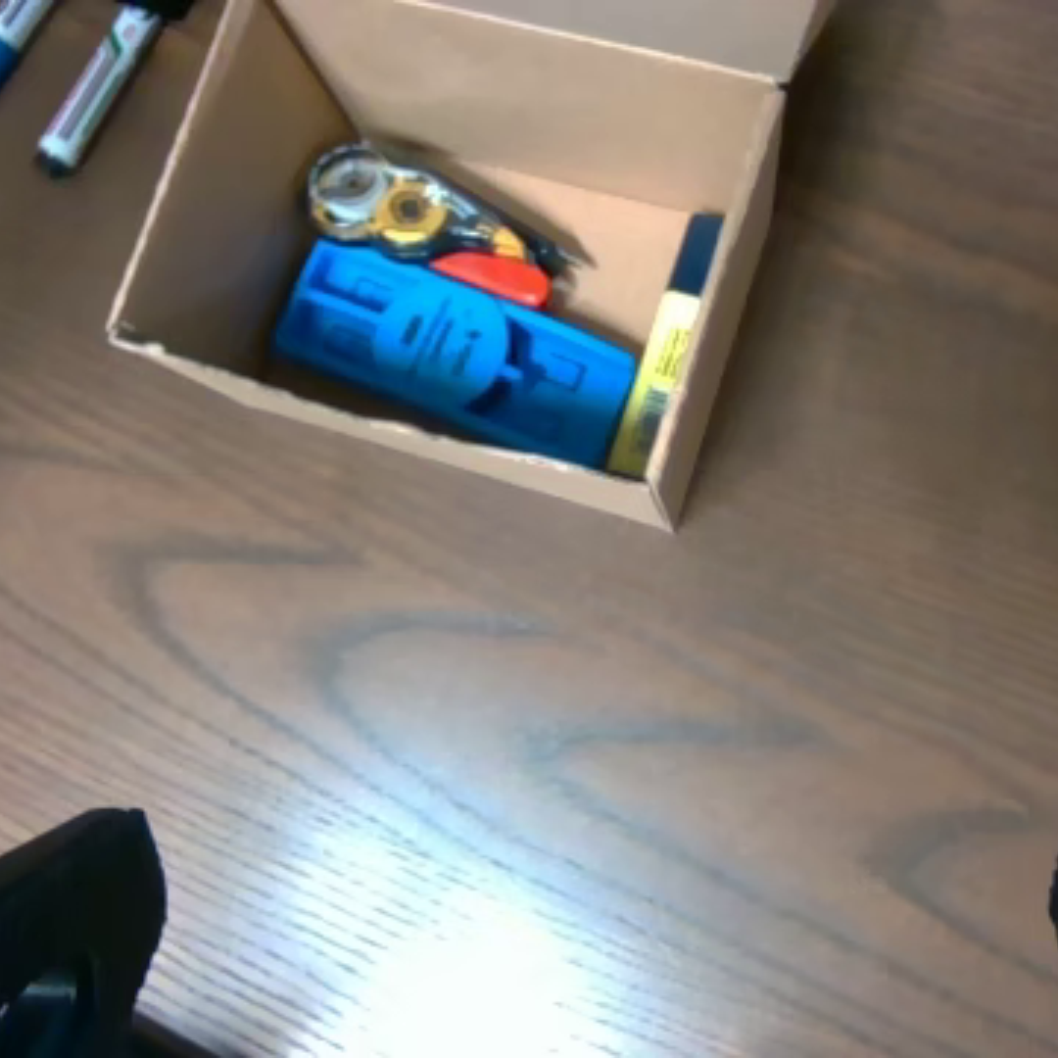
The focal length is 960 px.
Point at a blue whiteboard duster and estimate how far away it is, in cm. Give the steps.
Pixel: (386, 324)
Endpoints: (294, 291), (617, 419)
Apparent size = √((617 - 294)² + (419 - 291)²) = 347 px
Physical size ≈ 14.2 cm
Depth = focal length · physical size / apparent size = 960 · 14.2 / 347 = 39.3 cm
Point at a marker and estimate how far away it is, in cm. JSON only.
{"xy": [113, 77], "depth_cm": 43.1}
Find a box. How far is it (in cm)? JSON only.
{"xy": [589, 104], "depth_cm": 34.0}
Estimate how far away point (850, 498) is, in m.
0.372
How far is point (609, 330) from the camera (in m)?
0.392
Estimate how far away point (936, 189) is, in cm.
38.6
